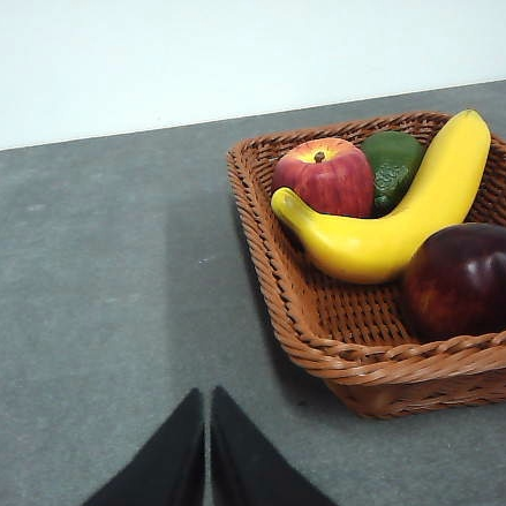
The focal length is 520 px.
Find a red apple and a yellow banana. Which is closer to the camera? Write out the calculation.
Red apple: pixel (329, 172), depth: about 33.6 cm
Yellow banana: pixel (356, 250), depth: about 30.0 cm
Compare the depths: 30.0 < 33.6
Closer: yellow banana
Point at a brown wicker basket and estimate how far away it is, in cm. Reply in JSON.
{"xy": [341, 331], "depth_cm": 30.0}
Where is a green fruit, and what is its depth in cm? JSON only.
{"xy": [395, 152], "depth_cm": 38.3}
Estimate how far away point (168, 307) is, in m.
0.357
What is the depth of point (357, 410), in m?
0.248
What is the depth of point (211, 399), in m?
0.281
